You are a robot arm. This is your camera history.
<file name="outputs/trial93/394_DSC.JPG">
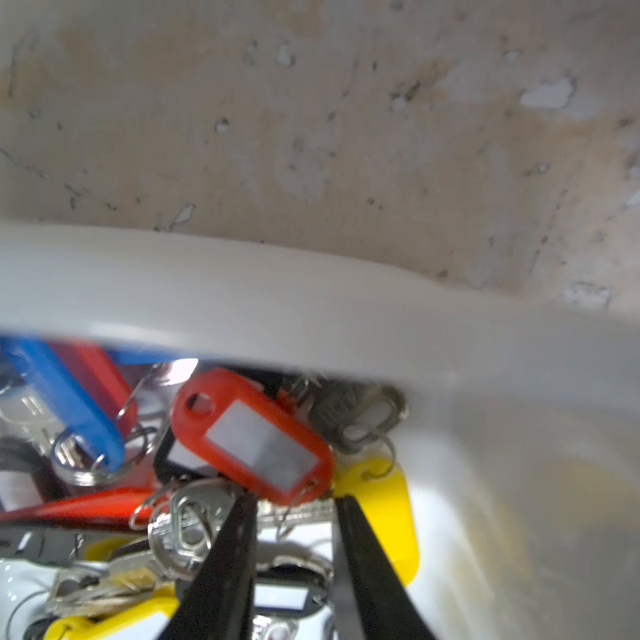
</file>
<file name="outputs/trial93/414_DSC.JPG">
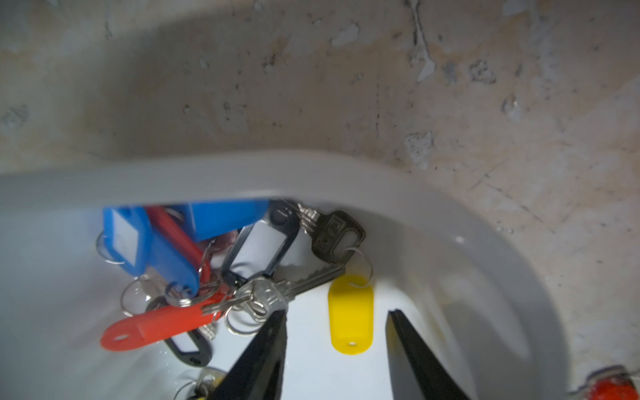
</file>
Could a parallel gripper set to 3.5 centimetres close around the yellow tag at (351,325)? Yes
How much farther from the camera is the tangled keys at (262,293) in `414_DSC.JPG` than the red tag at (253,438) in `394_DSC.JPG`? 2.2 centimetres
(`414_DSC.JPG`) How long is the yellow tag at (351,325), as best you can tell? About 4.0 centimetres
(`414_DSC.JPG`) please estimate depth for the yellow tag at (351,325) About 11.0 centimetres
